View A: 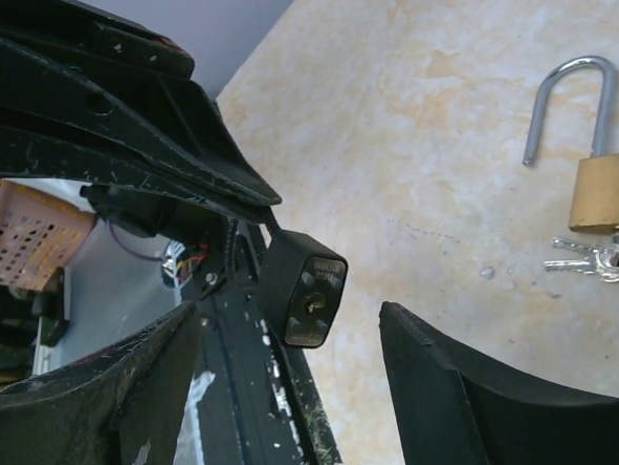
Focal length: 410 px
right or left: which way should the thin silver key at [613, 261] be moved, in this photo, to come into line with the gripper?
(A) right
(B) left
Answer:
B
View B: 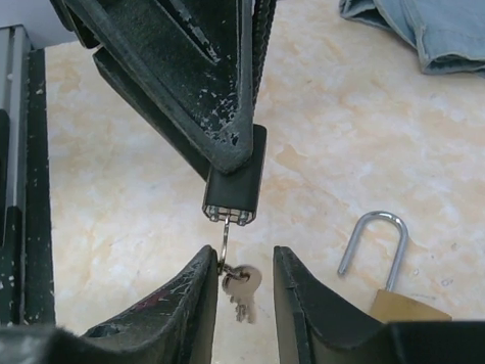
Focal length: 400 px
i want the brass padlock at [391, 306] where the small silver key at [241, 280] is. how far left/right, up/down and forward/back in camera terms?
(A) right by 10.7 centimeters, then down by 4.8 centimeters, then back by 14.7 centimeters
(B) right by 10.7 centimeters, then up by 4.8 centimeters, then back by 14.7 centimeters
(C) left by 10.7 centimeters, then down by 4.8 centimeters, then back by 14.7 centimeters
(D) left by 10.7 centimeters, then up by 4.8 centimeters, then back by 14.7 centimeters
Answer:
D
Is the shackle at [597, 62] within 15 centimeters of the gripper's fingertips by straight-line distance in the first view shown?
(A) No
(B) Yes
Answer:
A
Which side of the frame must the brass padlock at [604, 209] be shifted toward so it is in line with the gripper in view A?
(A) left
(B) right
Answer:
A
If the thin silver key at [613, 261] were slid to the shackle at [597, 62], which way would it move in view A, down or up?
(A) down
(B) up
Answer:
B
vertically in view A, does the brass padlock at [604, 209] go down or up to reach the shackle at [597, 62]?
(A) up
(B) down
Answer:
A
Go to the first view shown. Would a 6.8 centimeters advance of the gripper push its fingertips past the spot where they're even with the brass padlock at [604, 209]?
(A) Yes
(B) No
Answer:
B
